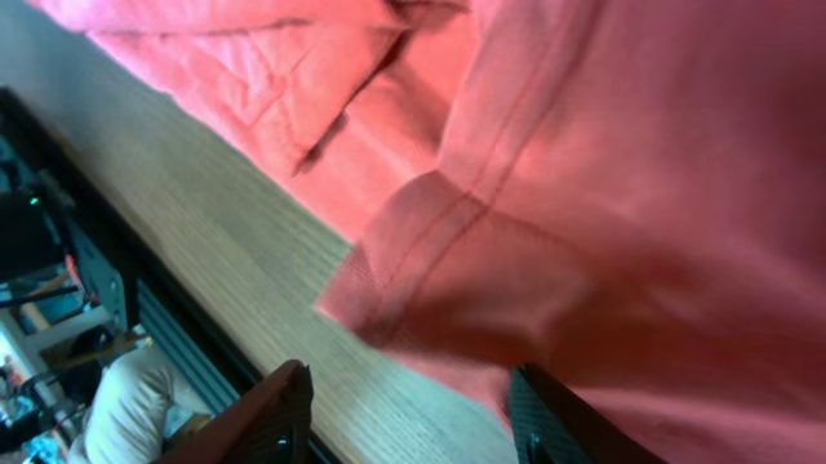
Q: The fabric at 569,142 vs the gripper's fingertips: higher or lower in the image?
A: higher
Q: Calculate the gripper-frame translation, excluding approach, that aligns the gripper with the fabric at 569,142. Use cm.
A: right by 3.9, up by 4.9
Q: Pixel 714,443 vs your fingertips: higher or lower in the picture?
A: lower
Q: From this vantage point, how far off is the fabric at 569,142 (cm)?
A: 10.0
